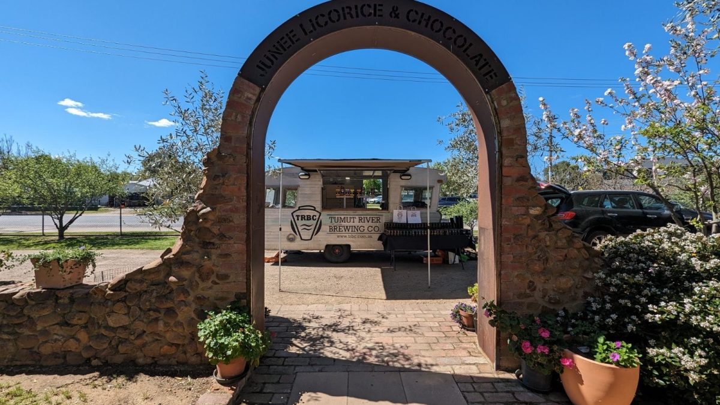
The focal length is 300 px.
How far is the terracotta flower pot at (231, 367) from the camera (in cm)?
268.9
